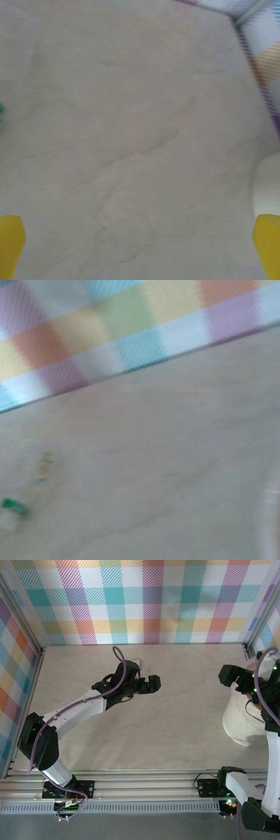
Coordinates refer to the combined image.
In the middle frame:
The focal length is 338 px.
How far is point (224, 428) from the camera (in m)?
0.54
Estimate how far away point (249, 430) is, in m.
0.52
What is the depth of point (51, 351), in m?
0.66
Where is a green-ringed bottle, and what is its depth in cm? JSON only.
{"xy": [13, 509], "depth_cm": 57.6}
